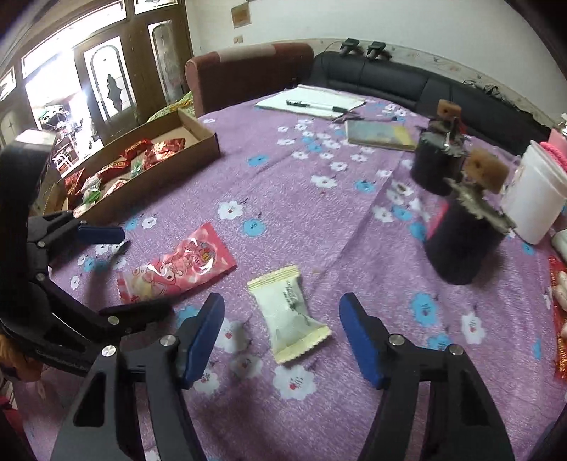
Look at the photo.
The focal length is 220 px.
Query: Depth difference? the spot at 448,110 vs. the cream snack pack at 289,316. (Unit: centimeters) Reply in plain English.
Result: The spot at 448,110 is 6.7 cm farther back.
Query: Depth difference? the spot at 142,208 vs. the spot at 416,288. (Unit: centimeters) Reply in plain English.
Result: The spot at 142,208 is 8.8 cm farther back.
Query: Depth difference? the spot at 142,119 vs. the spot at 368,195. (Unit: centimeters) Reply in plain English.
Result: The spot at 142,119 is 203.9 cm farther back.
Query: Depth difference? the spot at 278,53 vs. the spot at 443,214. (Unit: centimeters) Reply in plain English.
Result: The spot at 278,53 is 98.0 cm farther back.
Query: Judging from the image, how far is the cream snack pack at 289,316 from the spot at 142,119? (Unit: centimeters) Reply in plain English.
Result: They're about 333.5 cm apart.
